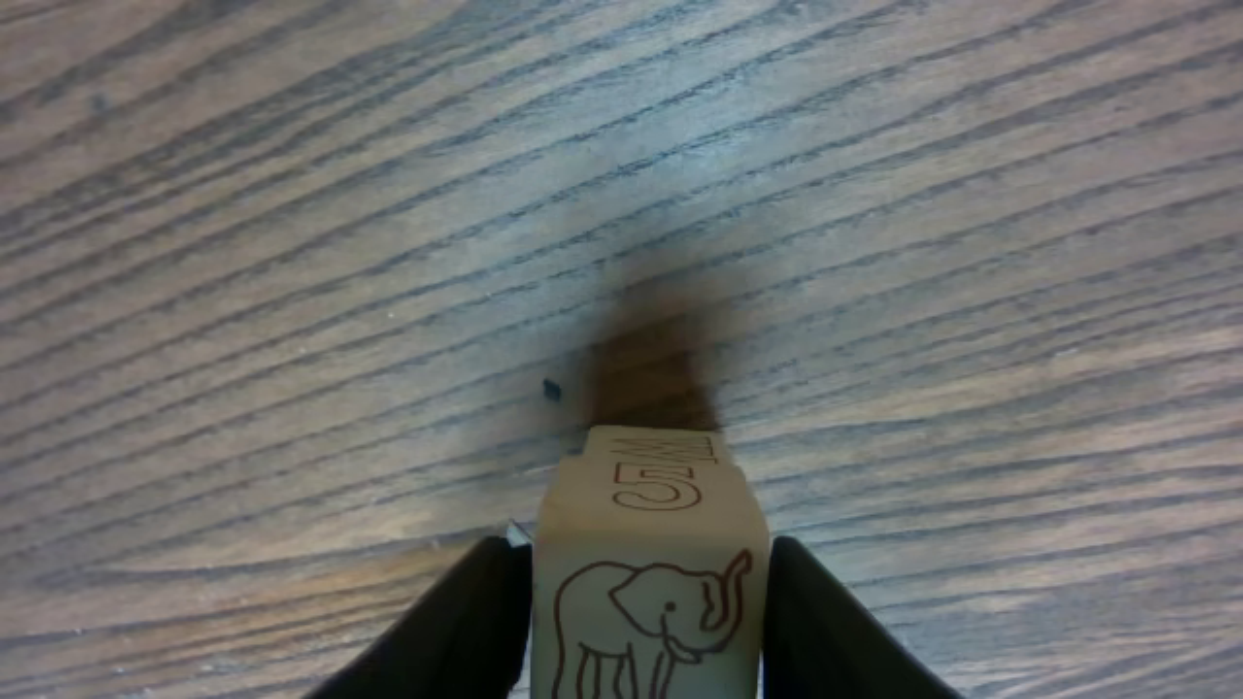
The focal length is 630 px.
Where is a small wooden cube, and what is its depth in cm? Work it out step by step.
Pixel: (653, 531)
Edges: (534, 562), (765, 566)
Size in the image = sqrt((765 - 534)^2 + (566 - 562)^2) = 231 px
Physical size: about 2.9 cm
Depth = focal length * physical size / size in the image = 630 * 2.9 / 231 = 7.9 cm
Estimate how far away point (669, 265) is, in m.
0.135
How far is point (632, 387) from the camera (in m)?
0.139
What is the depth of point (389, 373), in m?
0.141
